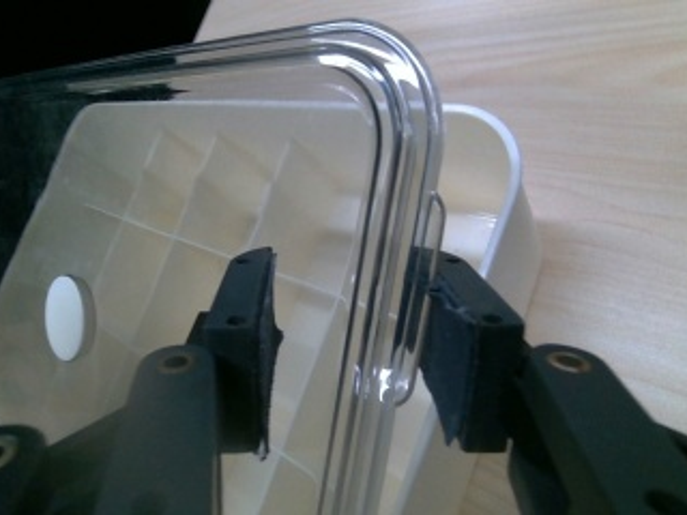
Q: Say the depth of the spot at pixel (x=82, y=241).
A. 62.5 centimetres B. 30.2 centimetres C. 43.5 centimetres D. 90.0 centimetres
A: B
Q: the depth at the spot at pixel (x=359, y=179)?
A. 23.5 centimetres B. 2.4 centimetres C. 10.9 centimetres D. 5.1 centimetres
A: A
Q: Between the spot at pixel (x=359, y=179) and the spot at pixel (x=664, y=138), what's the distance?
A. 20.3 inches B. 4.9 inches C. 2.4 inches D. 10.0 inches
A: B
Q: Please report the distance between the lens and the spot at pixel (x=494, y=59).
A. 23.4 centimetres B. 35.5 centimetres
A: A
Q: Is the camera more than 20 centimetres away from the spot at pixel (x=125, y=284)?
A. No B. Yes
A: B
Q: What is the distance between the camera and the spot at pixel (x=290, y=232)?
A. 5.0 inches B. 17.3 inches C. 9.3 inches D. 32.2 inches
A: C
